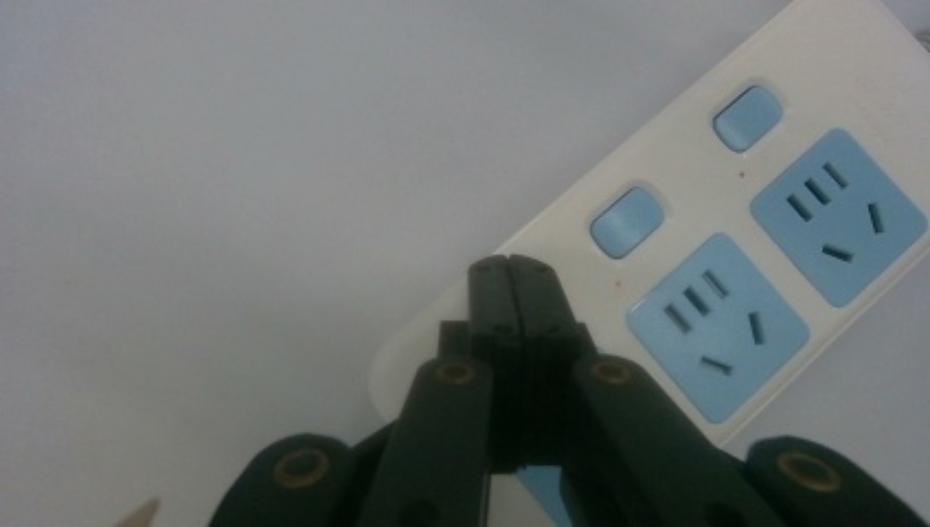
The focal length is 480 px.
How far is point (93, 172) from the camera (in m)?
0.14
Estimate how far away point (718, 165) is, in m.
0.12
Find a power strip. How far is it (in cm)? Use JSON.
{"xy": [731, 238], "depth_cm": 11.6}
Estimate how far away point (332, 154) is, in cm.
14.4
